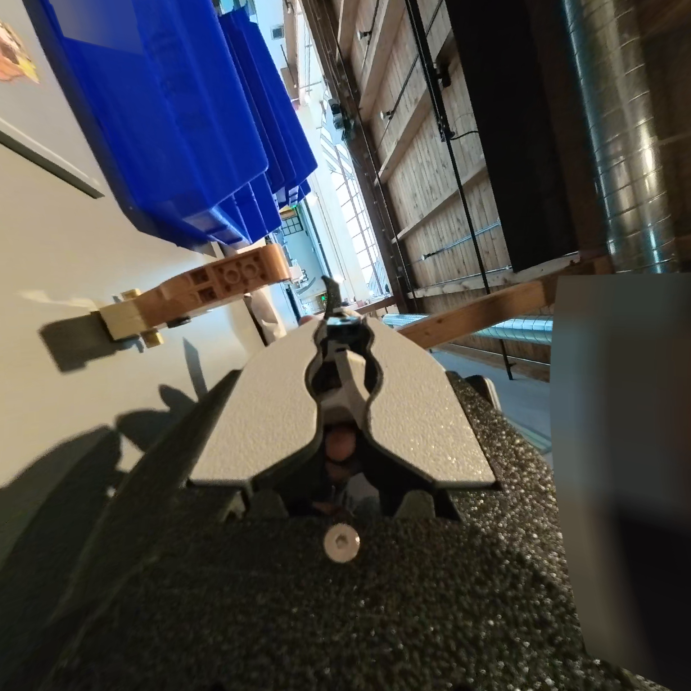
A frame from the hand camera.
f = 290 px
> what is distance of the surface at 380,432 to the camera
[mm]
73 mm, roughly.
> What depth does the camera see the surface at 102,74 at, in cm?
It's about 19.8 cm away.
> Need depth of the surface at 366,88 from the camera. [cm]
I'd say 471.5 cm.
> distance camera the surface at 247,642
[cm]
Somewhere near 3.9 cm.
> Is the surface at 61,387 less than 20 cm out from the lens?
Yes
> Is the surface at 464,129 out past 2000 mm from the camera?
Yes
